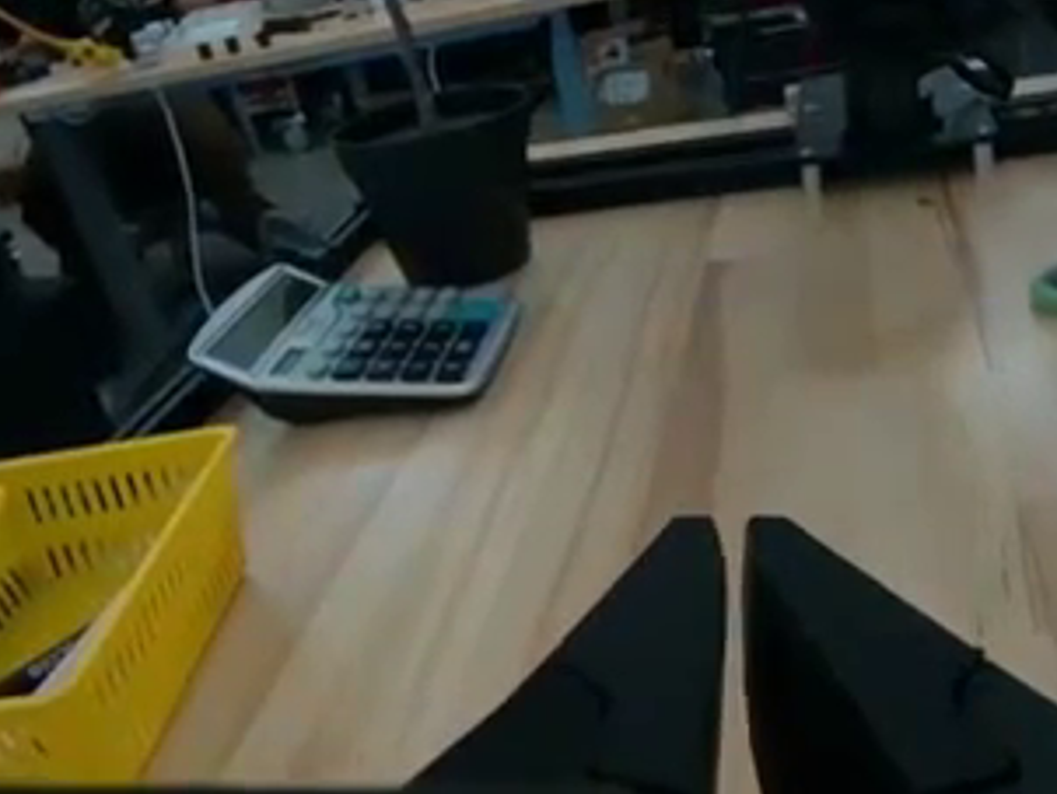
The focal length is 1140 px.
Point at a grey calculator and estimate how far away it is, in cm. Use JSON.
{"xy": [344, 351], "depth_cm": 57.4}
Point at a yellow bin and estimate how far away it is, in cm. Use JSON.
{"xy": [103, 554], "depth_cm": 45.2}
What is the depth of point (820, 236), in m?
0.660
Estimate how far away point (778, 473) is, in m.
0.447
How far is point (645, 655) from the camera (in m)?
0.075
